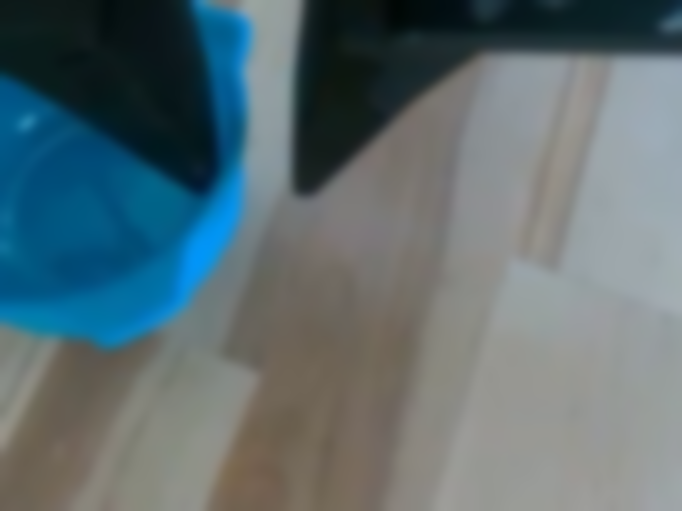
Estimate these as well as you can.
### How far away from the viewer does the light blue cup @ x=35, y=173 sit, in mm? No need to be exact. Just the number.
133

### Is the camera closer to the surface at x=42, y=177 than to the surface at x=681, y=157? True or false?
True

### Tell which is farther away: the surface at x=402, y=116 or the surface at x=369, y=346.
surface at x=402, y=116

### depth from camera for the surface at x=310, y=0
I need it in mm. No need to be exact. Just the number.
76

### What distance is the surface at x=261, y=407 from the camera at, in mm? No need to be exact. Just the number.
127

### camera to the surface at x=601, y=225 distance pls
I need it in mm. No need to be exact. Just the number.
148

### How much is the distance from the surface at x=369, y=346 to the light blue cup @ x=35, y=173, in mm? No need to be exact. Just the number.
89

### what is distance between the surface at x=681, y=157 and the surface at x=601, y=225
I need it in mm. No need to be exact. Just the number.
31

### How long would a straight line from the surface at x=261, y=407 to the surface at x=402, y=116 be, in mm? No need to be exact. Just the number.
82

